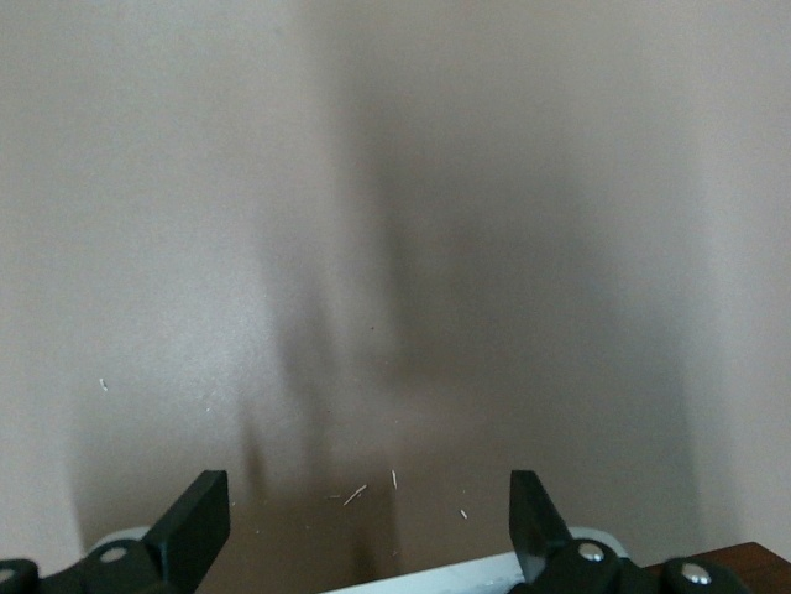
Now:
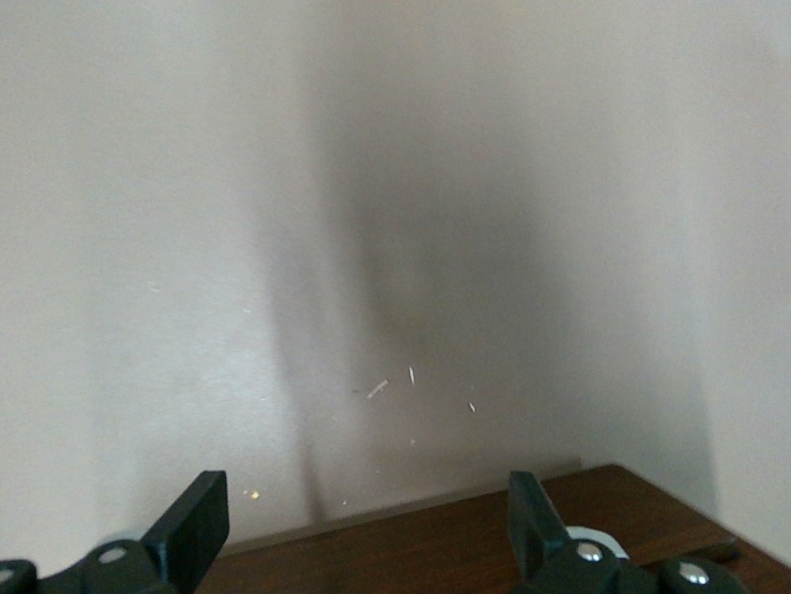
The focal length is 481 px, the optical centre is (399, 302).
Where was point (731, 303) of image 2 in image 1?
[772, 392]
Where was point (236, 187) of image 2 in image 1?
[195, 273]
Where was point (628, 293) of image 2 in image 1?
[648, 383]
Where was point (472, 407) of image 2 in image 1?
[464, 514]
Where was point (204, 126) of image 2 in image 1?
[159, 206]
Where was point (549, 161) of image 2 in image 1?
[557, 233]
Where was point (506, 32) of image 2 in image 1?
[507, 86]
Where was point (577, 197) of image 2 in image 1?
[590, 274]
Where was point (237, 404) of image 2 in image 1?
hidden
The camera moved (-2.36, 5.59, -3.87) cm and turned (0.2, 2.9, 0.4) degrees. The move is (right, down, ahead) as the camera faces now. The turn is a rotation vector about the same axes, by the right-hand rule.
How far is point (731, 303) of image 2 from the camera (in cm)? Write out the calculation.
Match in image 1: (772, 392)
Lens distortion: small
Without the rotation = (772, 392) rotated by (-0.2, -2.9, -0.4) degrees = (735, 388)
Parallax in y = 388 − 303 = 85 px
Pixels from centre = 388 − 302 = 86 px
Depth = (focal length × move down − pixels from centre × move ahead) ÷ parallax = (481 × 5.59 − 86 × (-3.87)) ÷ 85 = (2688.79 − (-332.82)) ÷ 85 = 3021.61 ÷ 85 = 35.5 cm
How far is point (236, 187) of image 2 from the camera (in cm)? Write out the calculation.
Match in image 1: (195, 273)
Lens distortion: small
Without the rotation = (195, 273) rotated by (-0.2, -2.9, -0.4) degrees = (165, 276)
Parallax in y = 276 − 187 = 89 px
Pixels from centre = 276 − 302 = -26 px
Depth = (focal length × move down − pixels from centre × move ahead) ÷ parallax = (481 × 5.59 − (-26) × (-3.87)) ÷ 89 = (2688.79 − 100.62) ÷ 89 = 2588.17 ÷ 89 = 29.1 cm
